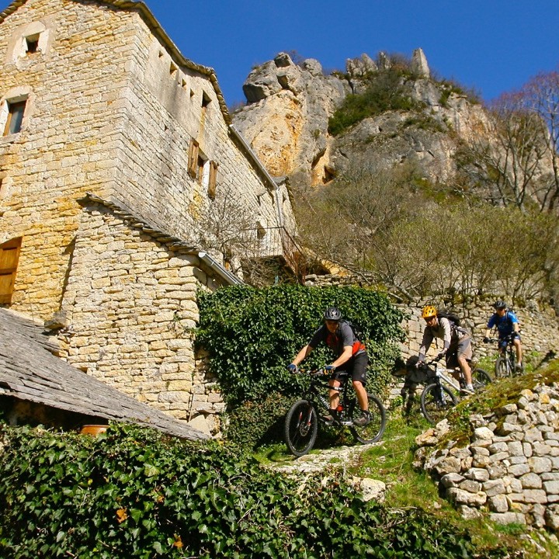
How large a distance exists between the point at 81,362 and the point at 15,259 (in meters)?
3.36

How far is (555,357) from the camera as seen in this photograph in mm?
9766

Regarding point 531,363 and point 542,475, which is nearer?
point 542,475

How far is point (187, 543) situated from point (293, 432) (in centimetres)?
301

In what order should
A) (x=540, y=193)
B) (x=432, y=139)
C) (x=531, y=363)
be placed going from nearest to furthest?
1. (x=531, y=363)
2. (x=540, y=193)
3. (x=432, y=139)

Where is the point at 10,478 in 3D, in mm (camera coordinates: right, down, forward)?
(-2575, 1906, 5215)

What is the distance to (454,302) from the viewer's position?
606 inches

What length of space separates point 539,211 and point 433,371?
650 inches

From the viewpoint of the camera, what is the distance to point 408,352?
10938mm

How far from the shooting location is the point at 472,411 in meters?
6.86

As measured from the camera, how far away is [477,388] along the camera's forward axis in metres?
9.08

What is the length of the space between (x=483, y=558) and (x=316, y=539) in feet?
4.13

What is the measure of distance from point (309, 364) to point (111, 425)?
14.6 feet

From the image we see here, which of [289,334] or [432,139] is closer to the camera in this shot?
[289,334]

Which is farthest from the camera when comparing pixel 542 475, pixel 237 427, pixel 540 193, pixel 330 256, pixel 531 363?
pixel 540 193

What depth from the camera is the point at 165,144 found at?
1367cm

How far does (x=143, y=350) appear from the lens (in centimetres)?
944

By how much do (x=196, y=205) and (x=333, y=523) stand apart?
38.0ft

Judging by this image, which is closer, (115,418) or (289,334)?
(115,418)

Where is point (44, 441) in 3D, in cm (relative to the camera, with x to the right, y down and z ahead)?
(-228, 157, 530)

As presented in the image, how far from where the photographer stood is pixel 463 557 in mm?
4055

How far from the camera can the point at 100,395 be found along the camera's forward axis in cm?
733

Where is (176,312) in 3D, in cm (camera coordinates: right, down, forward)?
(-179, 57, 948)
